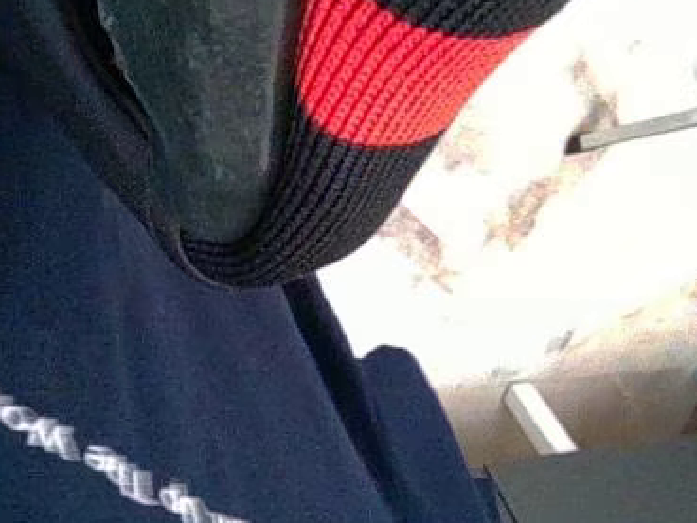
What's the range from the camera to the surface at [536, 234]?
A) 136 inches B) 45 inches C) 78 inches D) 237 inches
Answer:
B)
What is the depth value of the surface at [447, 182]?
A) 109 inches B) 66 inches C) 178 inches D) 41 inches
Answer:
D)
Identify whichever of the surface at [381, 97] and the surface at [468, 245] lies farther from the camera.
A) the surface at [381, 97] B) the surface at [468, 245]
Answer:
B)
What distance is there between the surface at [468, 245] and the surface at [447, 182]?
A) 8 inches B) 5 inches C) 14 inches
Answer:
B)
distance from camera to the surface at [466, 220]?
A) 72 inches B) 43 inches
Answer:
B)
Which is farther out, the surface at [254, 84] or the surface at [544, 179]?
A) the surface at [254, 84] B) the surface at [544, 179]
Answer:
B)
